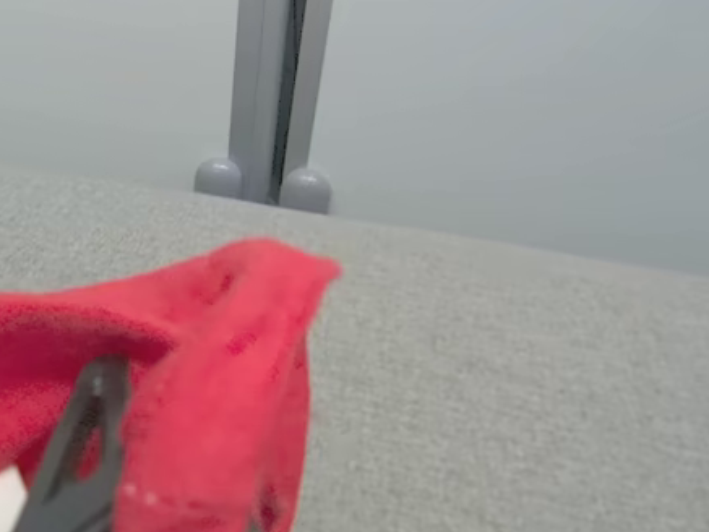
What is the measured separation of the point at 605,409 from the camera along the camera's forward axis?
0.258m

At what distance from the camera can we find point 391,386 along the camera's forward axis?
248mm

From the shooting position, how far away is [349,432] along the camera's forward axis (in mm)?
227

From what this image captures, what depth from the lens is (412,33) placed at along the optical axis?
1.883ft

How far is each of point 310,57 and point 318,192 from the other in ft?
0.335

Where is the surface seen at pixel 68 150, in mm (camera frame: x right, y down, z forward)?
(-236, -100, 638)

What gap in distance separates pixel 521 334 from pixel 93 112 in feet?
1.471

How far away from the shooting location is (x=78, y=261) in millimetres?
278

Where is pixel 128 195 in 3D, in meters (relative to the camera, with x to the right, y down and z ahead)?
(-0.098, -0.032, 0.342)

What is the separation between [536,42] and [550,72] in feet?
0.074

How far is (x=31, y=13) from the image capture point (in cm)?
58.2

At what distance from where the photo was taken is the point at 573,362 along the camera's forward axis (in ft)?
0.908

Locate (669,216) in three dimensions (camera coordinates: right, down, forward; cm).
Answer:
(21.0, -3.2, 62.5)

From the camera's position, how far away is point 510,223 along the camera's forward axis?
0.640m

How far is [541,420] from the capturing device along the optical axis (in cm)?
24.8

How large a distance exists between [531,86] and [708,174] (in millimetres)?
131

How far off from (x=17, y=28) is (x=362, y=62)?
0.865ft
